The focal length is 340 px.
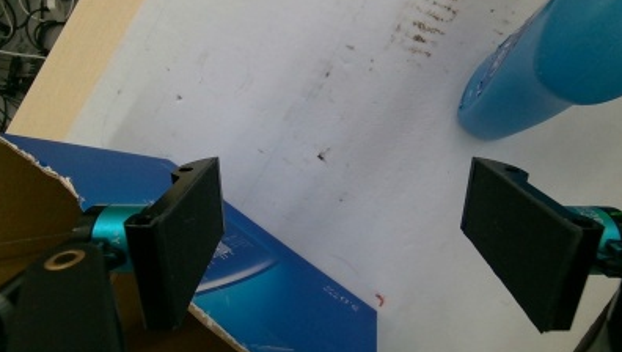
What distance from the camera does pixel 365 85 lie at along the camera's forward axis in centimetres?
30.5

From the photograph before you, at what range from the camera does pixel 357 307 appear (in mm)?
278

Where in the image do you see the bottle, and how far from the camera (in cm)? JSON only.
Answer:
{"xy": [564, 54], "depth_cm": 13.6}

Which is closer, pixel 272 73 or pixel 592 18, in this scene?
pixel 592 18

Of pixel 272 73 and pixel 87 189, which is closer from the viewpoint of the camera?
pixel 87 189

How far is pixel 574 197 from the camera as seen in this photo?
273 millimetres

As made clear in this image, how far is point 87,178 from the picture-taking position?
19.2 cm

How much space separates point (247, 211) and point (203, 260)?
23.1 cm

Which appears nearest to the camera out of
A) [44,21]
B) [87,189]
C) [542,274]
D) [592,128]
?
[542,274]

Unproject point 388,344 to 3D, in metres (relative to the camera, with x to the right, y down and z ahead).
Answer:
(0.067, 0.146, 0.294)

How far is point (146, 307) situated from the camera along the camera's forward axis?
0.246ft

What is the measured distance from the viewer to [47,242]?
26.4cm

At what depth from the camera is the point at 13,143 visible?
0.591 ft

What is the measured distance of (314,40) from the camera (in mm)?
315

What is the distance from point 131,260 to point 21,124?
0.44m

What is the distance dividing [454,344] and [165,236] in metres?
0.29

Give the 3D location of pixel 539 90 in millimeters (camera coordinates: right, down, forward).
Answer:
(108, -40, 158)

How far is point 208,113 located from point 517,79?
0.858 ft

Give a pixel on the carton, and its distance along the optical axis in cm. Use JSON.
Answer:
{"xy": [281, 305], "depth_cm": 20.5}
